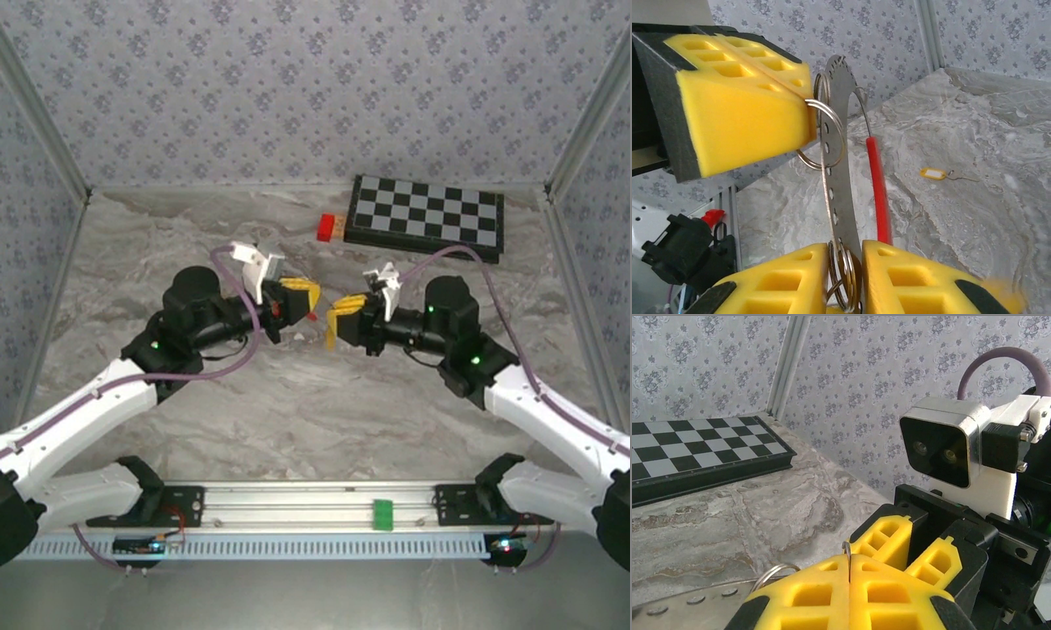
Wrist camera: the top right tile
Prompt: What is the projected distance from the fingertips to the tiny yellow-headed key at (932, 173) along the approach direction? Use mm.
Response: Approximately 336 millimeters.

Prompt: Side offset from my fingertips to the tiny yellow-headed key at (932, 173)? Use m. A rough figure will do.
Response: Right 0.16 meters.

